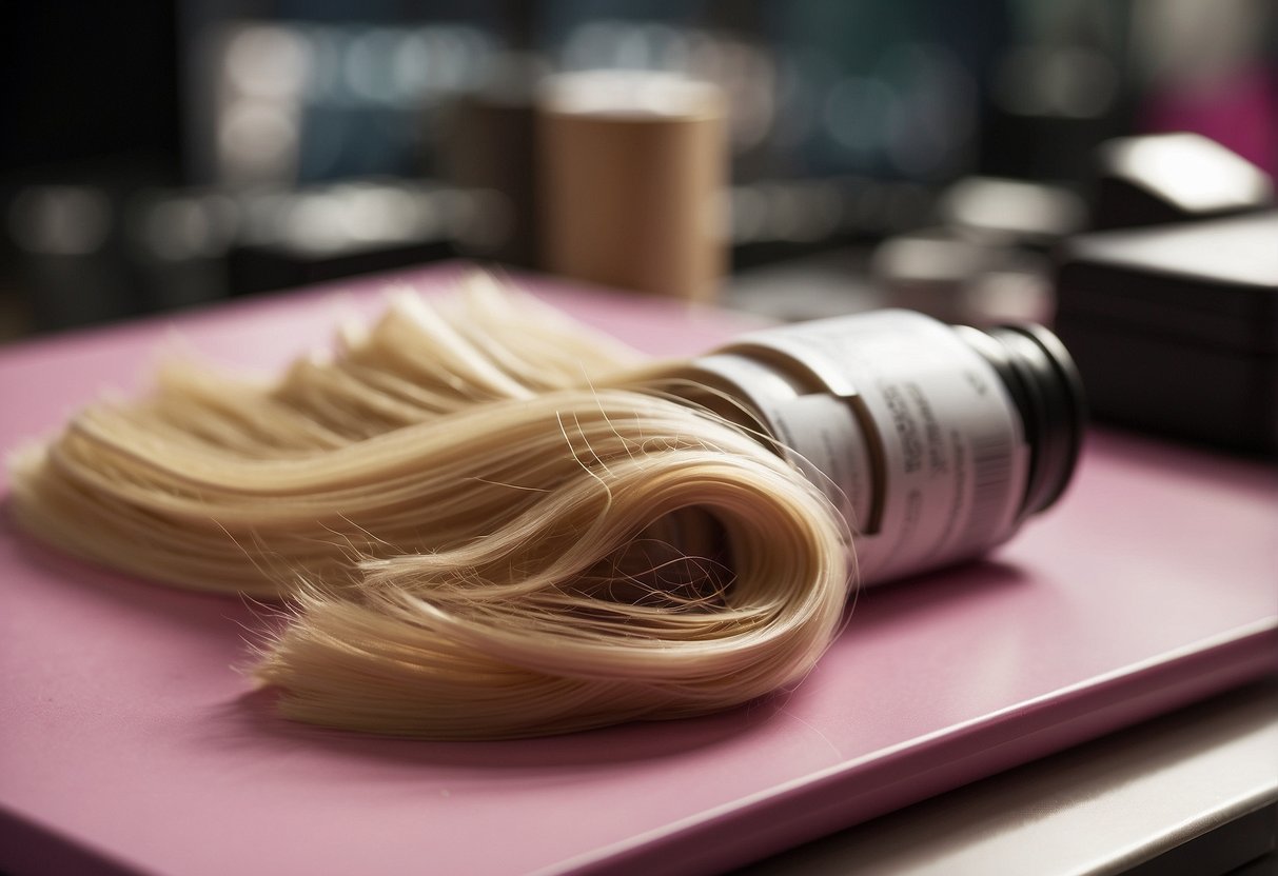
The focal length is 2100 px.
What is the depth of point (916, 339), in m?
0.496
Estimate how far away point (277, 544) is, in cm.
48.2
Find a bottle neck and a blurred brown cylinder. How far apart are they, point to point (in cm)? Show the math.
Bottle neck: at (1039, 401), depth ≈ 49.7 cm
Blurred brown cylinder: at (631, 181), depth ≈ 81.9 cm
Difference in the image plane ≈ 13.4 cm
Depth difference = 81.9 - 49.7 = 32.2 cm
Total distance = sqrt(difference in the image plane^2 + depth difference^2) = sqrt(13.4^2 + 32.2^2) = 34.9 cm
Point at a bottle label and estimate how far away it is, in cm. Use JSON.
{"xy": [892, 433], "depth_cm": 47.1}
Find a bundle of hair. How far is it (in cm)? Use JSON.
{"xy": [466, 523], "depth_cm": 46.9}
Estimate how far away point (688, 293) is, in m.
0.855
